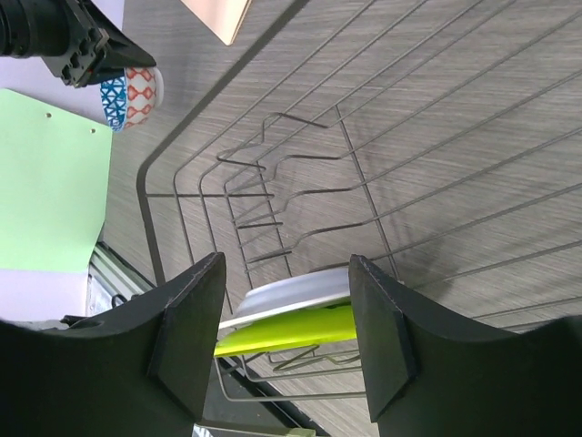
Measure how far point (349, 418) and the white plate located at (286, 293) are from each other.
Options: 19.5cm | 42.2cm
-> 19.5cm
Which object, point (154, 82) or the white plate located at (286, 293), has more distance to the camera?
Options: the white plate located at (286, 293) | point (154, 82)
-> point (154, 82)
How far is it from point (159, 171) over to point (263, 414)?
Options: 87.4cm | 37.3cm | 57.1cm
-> 37.3cm
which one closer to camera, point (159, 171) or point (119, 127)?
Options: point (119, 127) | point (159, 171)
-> point (119, 127)
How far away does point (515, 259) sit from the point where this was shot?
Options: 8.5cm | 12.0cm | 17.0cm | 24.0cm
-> 24.0cm
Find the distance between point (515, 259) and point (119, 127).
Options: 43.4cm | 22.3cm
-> 43.4cm
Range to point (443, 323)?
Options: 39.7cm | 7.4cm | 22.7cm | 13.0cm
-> 7.4cm
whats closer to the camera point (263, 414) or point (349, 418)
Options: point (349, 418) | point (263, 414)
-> point (349, 418)
